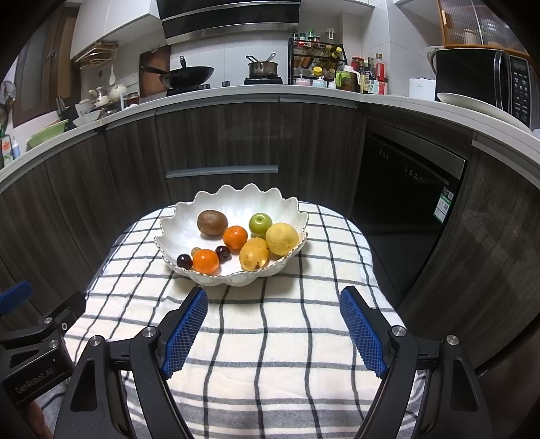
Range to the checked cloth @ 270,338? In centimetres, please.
25.9 cm.
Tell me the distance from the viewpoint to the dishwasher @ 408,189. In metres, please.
I'd estimate 0.547 m.
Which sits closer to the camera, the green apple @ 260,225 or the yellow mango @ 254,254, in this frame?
It's the yellow mango.
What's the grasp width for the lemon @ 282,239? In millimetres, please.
Maybe 54 mm.
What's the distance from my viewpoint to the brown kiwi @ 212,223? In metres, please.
Depth: 0.403 m.
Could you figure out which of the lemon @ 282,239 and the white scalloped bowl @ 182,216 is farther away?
The white scalloped bowl is deeper.
